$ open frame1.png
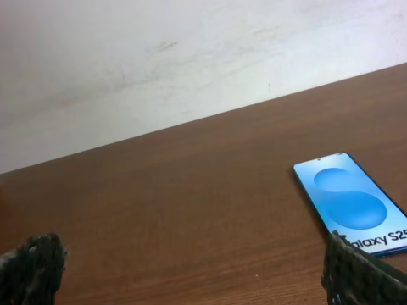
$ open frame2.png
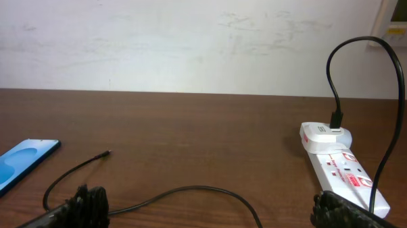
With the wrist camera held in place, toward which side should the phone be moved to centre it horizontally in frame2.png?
right
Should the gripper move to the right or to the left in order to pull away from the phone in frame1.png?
left
